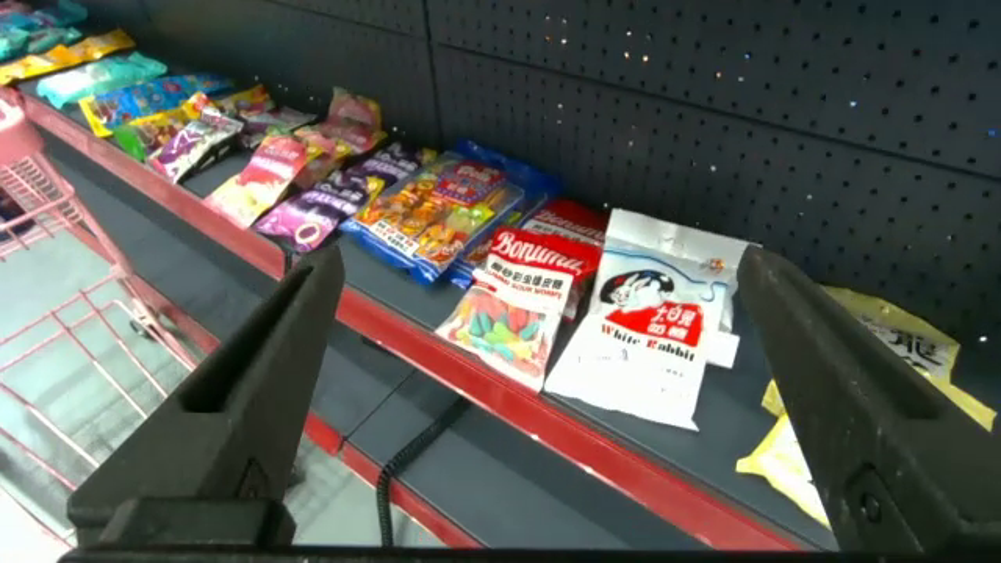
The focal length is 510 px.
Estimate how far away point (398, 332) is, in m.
0.569
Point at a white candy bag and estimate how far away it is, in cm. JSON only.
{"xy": [631, 366], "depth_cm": 47.8}
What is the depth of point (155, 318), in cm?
112.0
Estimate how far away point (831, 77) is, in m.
0.460
